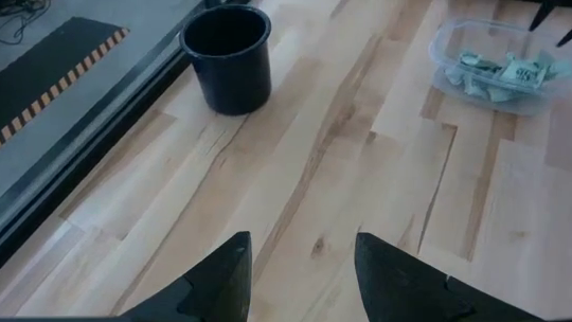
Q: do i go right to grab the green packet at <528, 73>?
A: Yes
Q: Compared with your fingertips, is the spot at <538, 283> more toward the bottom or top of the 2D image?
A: Bottom
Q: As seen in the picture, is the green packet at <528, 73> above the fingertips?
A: Yes
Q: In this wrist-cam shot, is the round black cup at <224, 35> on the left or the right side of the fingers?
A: Left
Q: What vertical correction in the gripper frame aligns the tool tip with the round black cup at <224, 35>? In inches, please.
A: Up 3.5 inches
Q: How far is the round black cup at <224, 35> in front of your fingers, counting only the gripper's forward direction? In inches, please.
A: 14.4 inches
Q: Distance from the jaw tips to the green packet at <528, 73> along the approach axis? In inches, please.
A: 11.9 inches
